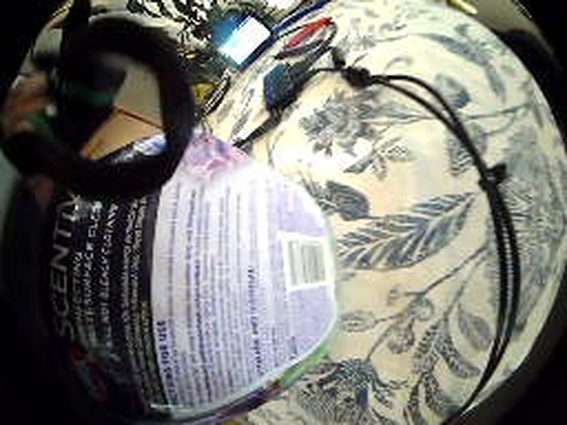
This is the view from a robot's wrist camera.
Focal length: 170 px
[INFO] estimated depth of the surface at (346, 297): 10.3 centimeters.
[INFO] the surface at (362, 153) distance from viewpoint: 12.2 centimeters.
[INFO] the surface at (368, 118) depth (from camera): 12.4 centimeters.
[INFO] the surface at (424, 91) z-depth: 9.0 centimeters.
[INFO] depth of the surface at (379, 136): 11.5 centimeters.
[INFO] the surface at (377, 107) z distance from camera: 12.0 centimeters.
